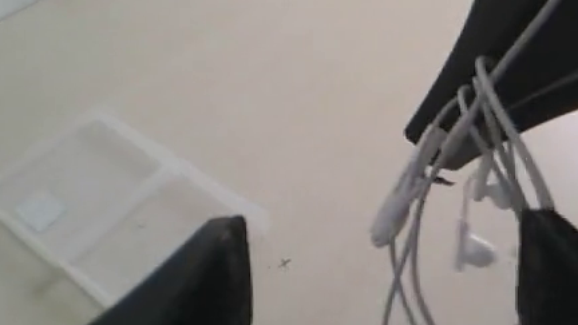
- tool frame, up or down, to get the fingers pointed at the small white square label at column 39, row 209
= down
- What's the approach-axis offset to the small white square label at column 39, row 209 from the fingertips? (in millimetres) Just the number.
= 322
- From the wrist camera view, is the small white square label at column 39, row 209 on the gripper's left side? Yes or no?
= yes
